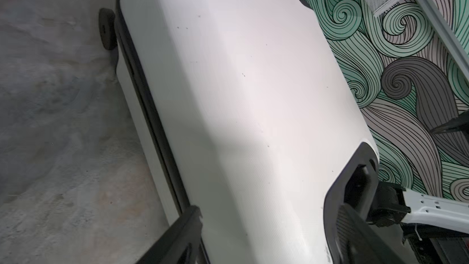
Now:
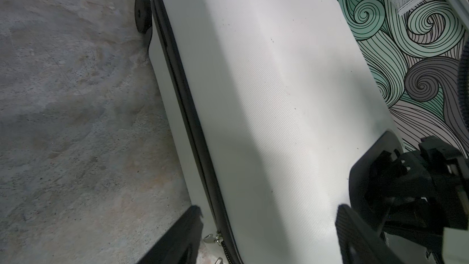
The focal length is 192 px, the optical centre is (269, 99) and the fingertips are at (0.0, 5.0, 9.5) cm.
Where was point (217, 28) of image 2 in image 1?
[184, 68]
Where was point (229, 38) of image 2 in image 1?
[197, 79]
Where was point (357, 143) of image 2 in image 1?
[333, 164]
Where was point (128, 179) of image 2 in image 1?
[100, 212]
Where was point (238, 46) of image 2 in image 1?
[206, 87]
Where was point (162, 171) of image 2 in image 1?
[138, 199]
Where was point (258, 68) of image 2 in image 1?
[228, 109]
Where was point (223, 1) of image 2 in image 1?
[190, 36]
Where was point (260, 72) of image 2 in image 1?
[230, 112]
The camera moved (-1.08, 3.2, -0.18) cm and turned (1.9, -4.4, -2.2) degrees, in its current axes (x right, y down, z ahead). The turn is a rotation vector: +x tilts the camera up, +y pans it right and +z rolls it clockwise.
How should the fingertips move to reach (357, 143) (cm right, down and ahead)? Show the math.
Same point in image 1: (333, 164)
Lens distortion: small
Without the rotation = (333, 164) rotated by (-1.9, 4.4, 2.2) degrees = (348, 176)
Shift in y = 176 − 143 = 33 px
Pixels from centre = 176 − 99 = 77 px
Depth = (focal length × move down − pixels from centre × move ahead) / shift = (192 × 3.2 − 77 × (-0.18)) / 33 = (614.4 − (-13.86)) / 33 = 628.26 / 33 = 19.0 cm
Right of the camera ≈ 8.7 cm
Down from the camera ≈ 4.1 cm
Offset = (right, down, depth) − fingertips = (8.7, 4.1, 19.0) − (0.0, 5.0, 9.5) = (8.7, -0.9, 9.5) cm
Would the fingertips close on that exact spot? no
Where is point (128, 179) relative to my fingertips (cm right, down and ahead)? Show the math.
Same point in image 1: (100, 212)
Lens distortion: small
Without the rotation = (100, 212) rotated by (-1.9, 4.4, 2.2) degrees = (118, 207)
Shift in y = 207 − 179 = 28 px
Pixels from centre = 207 − 99 = 108 px
Depth = (focal length × move down − pixels from centre × move ahead) / shift = (192 × 3.2 − 108 × (-0.18)) / 28 = (614.4 − (-19.44)) / 28 = 633.84 / 28 = 22.6 cm
Right of the camera ≈ -16.7 cm
Down from the camera ≈ 8.8 cm
Offset = (right, down, depth) − fingertips = (-16.7, 8.8, 22.6) − (0.0, 5.0, 9.5) = (-16.7, 3.8, 13.1) cm
Would the fingertips close on that exact spot? no
